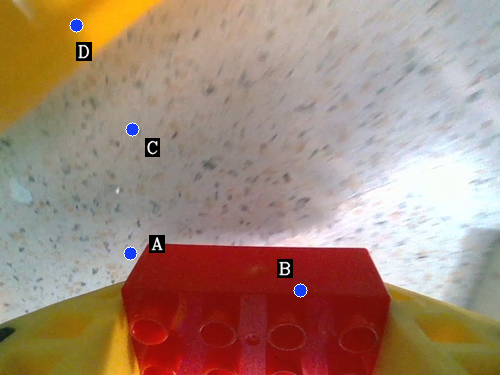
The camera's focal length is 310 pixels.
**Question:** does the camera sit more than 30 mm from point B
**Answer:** yes

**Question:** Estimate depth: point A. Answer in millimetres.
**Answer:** Point A sits about 124 mm away.

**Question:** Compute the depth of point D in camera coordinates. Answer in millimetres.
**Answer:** 96 mm from the camera.

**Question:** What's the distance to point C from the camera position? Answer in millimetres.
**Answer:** Around 108 mm.

